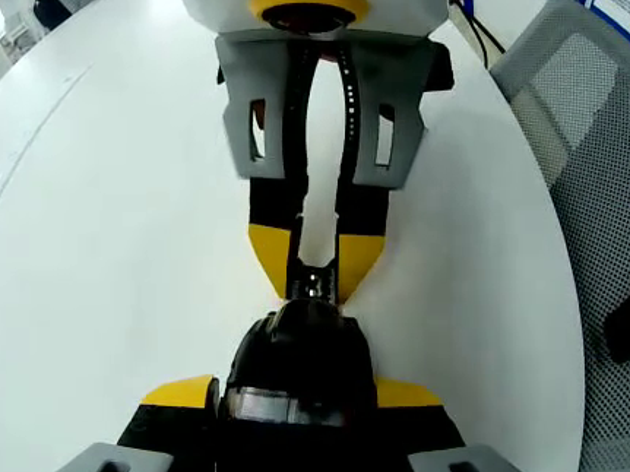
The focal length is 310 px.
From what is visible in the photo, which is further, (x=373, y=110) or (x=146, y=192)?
(x=146, y=192)

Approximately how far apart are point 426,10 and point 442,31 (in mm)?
405

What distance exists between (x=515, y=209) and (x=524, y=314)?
8.3 centimetres

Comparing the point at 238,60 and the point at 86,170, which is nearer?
the point at 238,60

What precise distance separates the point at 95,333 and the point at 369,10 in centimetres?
22.6

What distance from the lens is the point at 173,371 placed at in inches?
6.00

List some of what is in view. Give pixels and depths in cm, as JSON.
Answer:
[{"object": "case", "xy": [288, 433], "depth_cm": 6.8}]

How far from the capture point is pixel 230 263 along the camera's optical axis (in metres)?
0.19

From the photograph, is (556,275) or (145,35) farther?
(145,35)

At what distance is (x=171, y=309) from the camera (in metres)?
0.17

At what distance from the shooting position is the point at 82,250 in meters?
0.19

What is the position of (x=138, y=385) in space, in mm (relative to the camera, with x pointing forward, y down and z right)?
(147, 89, -105)

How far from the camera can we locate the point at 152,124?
255mm

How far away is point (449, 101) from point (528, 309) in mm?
205

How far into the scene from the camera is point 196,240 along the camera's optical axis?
0.19 metres

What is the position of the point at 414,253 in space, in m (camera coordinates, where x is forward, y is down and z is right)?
(0.189, 0.011, 0.063)

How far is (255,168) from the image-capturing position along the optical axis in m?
0.13

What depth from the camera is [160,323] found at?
167mm
